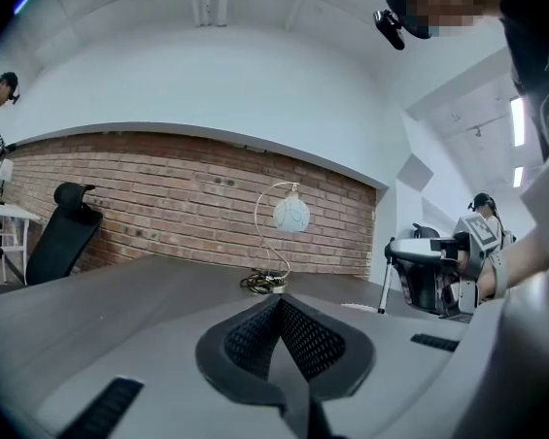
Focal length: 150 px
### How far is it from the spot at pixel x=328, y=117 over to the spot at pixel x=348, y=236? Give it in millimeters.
832 mm

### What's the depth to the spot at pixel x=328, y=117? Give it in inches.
32.8 in

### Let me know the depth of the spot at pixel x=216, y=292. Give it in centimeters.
40.4 cm

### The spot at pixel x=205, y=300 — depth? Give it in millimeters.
342 mm

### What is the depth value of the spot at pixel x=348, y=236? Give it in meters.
0.944 m

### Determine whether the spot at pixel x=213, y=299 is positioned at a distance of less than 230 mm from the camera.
no

